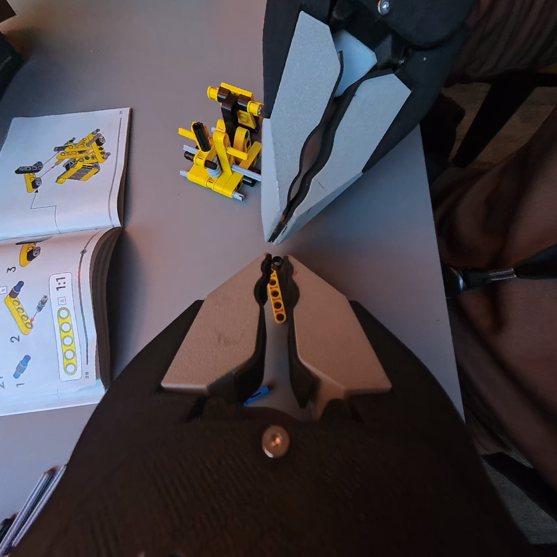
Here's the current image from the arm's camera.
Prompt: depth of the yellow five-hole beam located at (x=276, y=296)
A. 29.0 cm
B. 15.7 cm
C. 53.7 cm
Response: B

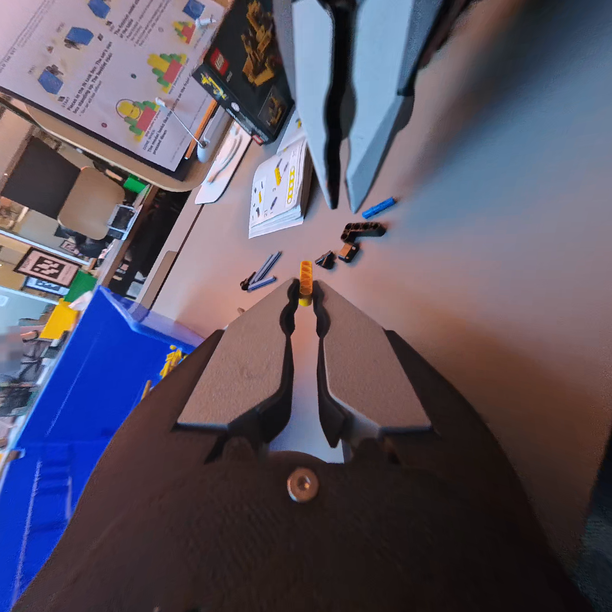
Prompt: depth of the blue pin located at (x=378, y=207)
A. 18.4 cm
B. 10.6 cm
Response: A

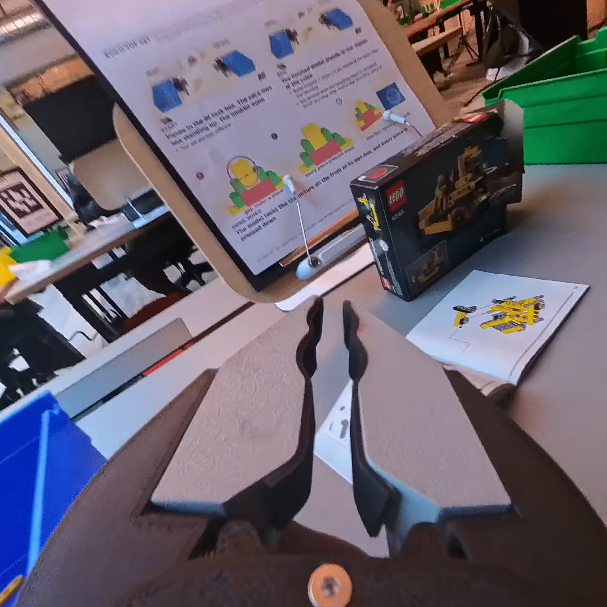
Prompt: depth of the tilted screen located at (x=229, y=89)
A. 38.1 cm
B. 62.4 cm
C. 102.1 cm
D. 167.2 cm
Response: A

